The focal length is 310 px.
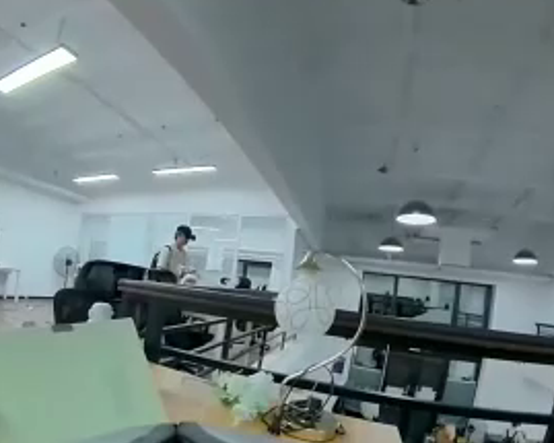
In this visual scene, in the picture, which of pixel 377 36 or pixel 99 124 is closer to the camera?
pixel 377 36

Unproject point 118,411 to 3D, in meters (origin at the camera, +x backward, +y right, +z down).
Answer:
(-0.345, -0.209, 0.267)

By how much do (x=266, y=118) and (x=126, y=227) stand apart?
441.2 centimetres

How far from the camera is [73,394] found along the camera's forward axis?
289 millimetres

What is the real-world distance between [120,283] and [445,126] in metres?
4.41

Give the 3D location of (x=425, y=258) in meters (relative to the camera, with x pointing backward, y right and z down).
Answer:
(-7.219, 3.406, 0.765)

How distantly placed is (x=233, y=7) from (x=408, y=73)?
89.13 inches

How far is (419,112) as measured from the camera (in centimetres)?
391.1

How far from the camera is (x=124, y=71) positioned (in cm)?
359.3

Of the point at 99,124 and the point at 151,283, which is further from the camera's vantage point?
the point at 99,124

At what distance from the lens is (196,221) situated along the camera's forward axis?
586.2 centimetres

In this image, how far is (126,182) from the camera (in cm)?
601.6

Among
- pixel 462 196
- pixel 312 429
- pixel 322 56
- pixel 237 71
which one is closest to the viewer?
pixel 312 429

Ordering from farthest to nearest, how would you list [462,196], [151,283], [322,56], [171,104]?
[462,196] → [171,104] → [322,56] → [151,283]

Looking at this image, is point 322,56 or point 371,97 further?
point 371,97

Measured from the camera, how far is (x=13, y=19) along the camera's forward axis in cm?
239.7

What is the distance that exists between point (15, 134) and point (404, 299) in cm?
927.4

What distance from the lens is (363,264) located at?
7.45 meters

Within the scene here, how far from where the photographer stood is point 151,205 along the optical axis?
19.439ft

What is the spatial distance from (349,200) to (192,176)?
324.6cm

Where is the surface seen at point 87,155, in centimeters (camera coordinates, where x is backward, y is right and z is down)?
(-566.7, -382.7, -150.9)

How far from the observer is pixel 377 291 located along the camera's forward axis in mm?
7675

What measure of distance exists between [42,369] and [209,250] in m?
5.50
